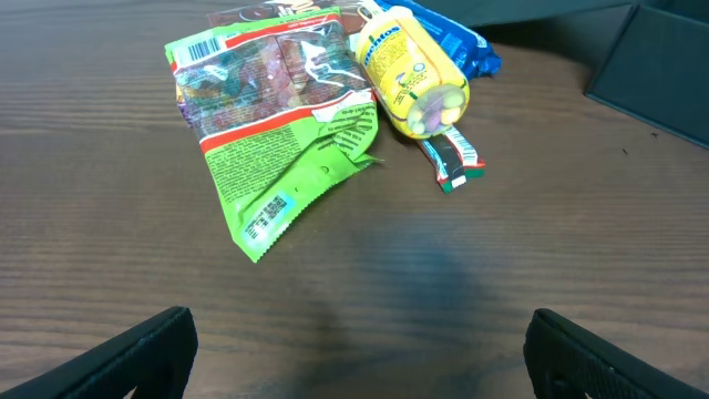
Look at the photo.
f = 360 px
Operator: How far from the camera would you say the blue packet located at (463, 44) is?
(A) 30.8 cm
(B) 17.0 cm
Robot: (A) 30.8 cm
Operator: In this wrist-cam shot, is the green snack packet located at (274, 89) right of the fingers?
(A) Yes
(B) No
Robot: (B) No
Operator: Work out how much the end effector should move sideways and vertically to point at the blue packet located at (463, 44).
(A) 9.2 cm left, 5.6 cm down
(B) 9.2 cm right, 5.6 cm up
(C) 9.2 cm right, 5.6 cm down
(D) 9.2 cm left, 5.6 cm up
Robot: (B) 9.2 cm right, 5.6 cm up
Operator: After going 40 cm forward, am I still short of the green snack packet located at (274, 89)?
(A) Yes
(B) No
Robot: (B) No
